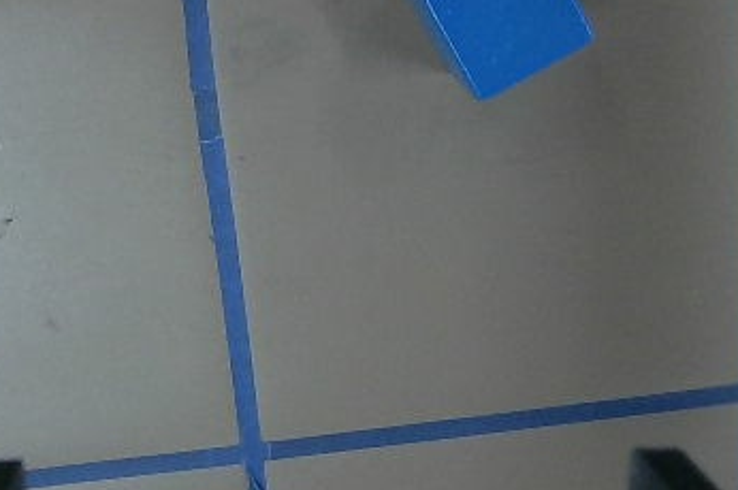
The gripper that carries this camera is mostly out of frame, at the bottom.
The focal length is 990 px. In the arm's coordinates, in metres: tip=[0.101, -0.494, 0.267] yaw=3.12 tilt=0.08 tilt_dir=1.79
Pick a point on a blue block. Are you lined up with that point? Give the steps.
Blue block: at (495, 3)
Spot straight below the gripper: (263, 133)
Offset right in the image ≈ 0.085 m
Offset up in the image ≈ 0.058 m
Image right, in the arm's axes = (cos(yaw), sin(yaw)) = (cos(3.12), sin(3.12)) = (-1.000, 0.022)
Image up, in the arm's axes = (-sin(yaw), cos(yaw)) = (-0.022, -1.000)
Move = offset right × image right + offset up × image up = 0.085 × (-1.000, 0.022) + 0.058 × (-0.022, -1.000) = (-0.086, -0.056) m
Goal = tip + move = (0.101, -0.494) + (-0.086, -0.056) = (0.015, -0.550) m
Length of the move = √((-0.086)² + (-0.056)²) = 0.103 m
Lined up (within 0.02 m)? 0.103 ≥ 0.02, so no
